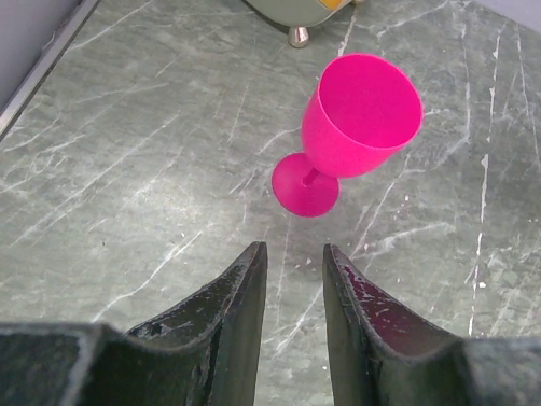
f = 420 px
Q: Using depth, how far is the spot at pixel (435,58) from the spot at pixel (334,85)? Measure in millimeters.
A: 315 millimetres.
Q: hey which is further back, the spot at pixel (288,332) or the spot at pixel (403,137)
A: The spot at pixel (288,332).
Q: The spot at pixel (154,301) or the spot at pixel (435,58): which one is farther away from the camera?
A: The spot at pixel (435,58).
